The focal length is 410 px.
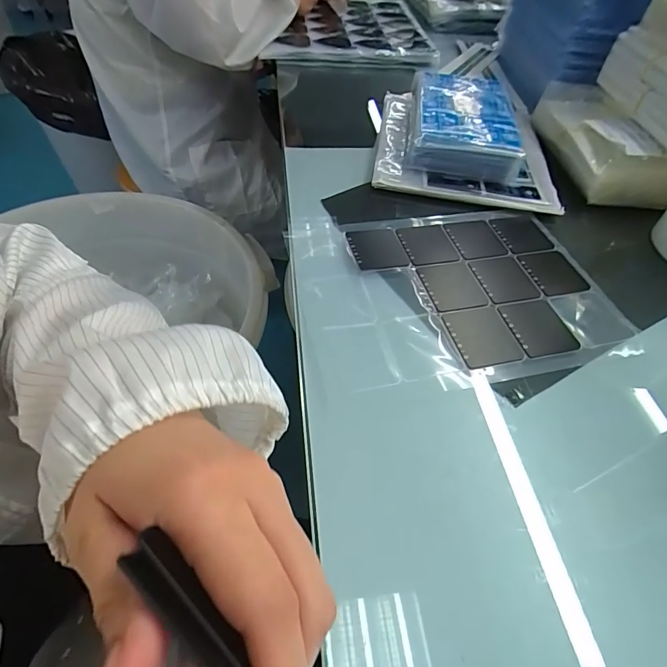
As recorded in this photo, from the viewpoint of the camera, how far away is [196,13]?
2.041ft

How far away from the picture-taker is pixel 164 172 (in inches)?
32.73

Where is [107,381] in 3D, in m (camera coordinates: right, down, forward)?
(-0.086, 0.018, 0.155)

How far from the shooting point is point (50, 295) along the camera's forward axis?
26.0cm

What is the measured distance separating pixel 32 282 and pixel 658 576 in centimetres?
142.7

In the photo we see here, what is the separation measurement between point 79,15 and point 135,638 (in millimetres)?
941

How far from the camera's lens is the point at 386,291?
36.2 centimetres

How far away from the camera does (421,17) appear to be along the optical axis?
0.857 m

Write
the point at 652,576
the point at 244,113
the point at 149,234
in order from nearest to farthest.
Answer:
the point at 149,234 → the point at 244,113 → the point at 652,576

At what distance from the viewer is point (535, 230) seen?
0.437 metres

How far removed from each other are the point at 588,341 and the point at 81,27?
92.1 cm

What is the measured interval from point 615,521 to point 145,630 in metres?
1.360

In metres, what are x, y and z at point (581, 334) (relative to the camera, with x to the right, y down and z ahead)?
(0.206, 0.001, 0.342)

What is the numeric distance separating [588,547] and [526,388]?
1.130 m

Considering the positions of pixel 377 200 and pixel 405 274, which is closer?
pixel 405 274

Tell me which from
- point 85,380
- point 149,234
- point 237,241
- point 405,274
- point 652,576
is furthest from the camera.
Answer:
point 652,576

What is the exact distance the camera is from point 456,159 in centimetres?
44.9

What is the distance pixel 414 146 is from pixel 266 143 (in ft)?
1.921

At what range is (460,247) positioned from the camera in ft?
1.324

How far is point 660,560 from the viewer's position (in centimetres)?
104.5

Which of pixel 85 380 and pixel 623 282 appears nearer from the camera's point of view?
pixel 85 380

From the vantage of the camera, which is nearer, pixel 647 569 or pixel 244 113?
pixel 244 113

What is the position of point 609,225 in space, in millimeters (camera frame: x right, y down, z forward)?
(330, -130, 492)
